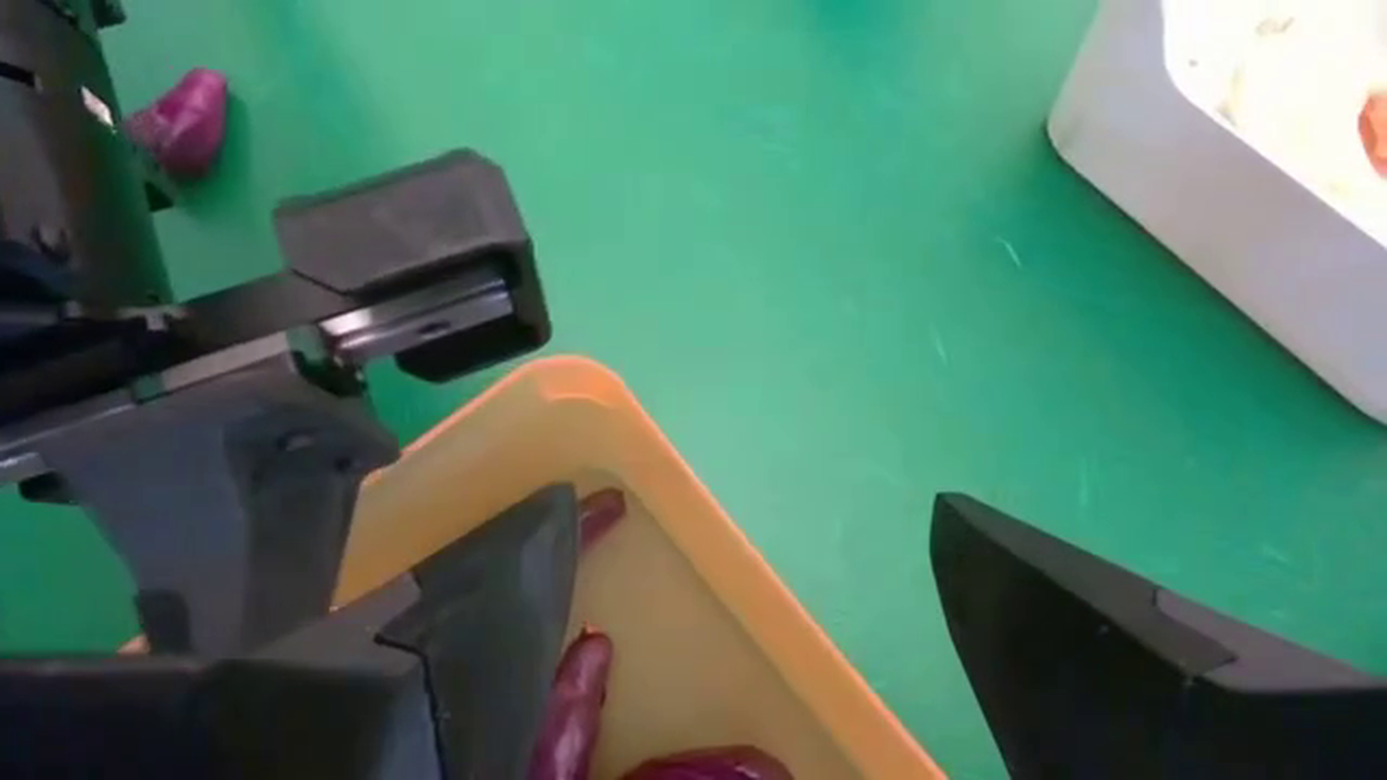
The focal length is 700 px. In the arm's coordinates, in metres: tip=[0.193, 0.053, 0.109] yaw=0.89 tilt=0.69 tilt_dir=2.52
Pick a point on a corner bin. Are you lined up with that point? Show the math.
Corner bin: pixel (729, 672)
Spot straight below the gripper: (756, 552)
Offset right in the picture ≈ -0.007 m
Offset up in the picture ≈ -0.028 m
Picture right, in the arm's axes = (cos(yaw), sin(yaw)) = (cos(0.89), sin(0.89)) = (0.629, 0.777)
Picture up, in the arm's axes = (-sin(yaw), cos(yaw)) = (-0.777, 0.629)
Move = offset right × picture right + offset up × picture up = -0.007 × (0.629, 0.777) + (-0.028) × (-0.777, 0.629) = (0.017, -0.023) m
New position = tip + move = (0.193, 0.053) + (0.017, -0.023) = (0.210, 0.030) m
Length of the move = √(0.017² + (-0.023)²) = 0.029 m
Lined up (within 0.02 m)? 0.029 ≥ 0.02, so no
